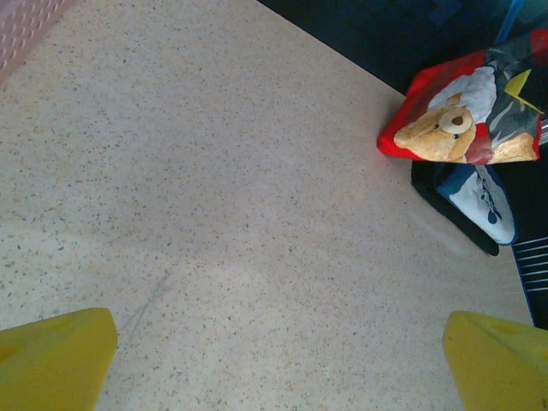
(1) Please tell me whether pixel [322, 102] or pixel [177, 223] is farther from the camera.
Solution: Looks like pixel [322, 102].
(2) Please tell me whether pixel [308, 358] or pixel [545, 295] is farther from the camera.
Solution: Looks like pixel [545, 295].
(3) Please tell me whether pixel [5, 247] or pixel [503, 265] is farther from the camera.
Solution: Looks like pixel [503, 265].
